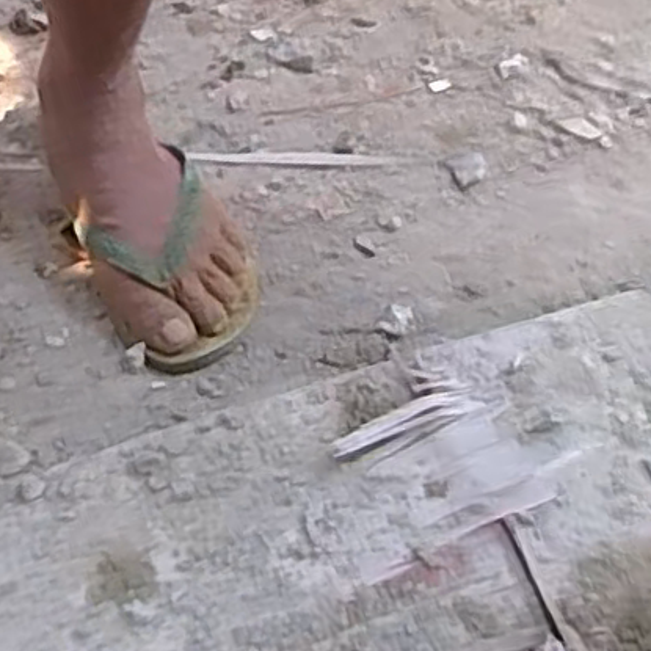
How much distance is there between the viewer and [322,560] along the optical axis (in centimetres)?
52.5

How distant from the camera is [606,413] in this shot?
1.966ft

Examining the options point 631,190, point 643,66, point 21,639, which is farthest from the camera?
point 643,66

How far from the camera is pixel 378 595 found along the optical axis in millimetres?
518

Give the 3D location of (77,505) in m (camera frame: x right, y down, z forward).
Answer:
(-0.136, 0.099, 0.524)

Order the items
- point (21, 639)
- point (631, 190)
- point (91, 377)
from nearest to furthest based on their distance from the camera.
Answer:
point (21, 639) → point (91, 377) → point (631, 190)

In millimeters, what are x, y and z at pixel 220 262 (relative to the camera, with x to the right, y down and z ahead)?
(-74, -44, 678)

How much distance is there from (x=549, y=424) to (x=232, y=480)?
7.34 inches

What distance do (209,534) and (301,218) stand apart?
0.30 meters

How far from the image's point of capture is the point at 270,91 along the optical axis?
83.0cm

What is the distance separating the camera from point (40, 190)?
727 millimetres

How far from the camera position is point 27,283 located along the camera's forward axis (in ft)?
2.22

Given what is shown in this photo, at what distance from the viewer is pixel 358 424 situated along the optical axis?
578mm

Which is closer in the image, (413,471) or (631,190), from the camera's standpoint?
(413,471)

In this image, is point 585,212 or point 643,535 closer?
point 643,535

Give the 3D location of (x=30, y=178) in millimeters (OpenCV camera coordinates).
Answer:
(-227, -114, 733)

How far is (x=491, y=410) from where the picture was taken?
58.6 cm

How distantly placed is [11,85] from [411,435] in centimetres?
45.2

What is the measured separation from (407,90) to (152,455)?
448 mm

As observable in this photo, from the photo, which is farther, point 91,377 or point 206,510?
point 91,377

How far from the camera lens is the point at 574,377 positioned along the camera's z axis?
611 millimetres

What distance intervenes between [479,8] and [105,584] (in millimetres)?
680

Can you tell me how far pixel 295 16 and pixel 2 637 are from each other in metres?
0.63
